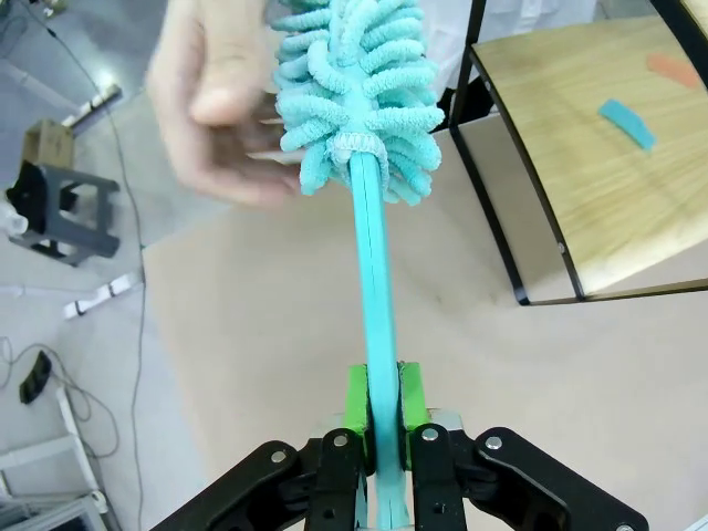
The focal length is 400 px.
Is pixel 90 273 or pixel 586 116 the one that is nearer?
pixel 586 116

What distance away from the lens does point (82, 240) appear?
1.29m

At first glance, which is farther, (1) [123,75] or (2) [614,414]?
(1) [123,75]

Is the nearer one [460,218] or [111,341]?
[460,218]

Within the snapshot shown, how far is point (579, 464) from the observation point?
367mm

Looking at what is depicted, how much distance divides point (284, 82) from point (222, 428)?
0.40m

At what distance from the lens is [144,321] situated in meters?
1.39

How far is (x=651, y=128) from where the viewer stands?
0.24 metres

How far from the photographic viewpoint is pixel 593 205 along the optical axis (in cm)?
24.1

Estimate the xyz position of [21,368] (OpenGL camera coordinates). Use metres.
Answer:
(-1.704, -0.491, -1.467)

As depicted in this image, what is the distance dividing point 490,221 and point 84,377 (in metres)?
1.73

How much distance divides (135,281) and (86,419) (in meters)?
0.68

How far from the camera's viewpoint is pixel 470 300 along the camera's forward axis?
40.3 centimetres

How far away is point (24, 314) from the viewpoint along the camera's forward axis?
1494 mm

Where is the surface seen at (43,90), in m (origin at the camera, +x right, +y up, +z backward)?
(-1.579, 0.910, -1.408)

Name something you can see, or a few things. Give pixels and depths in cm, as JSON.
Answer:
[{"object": "duster", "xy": [372, 221], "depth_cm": 13.2}]

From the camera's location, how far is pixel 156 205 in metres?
1.50

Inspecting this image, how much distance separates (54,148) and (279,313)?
1842 millimetres
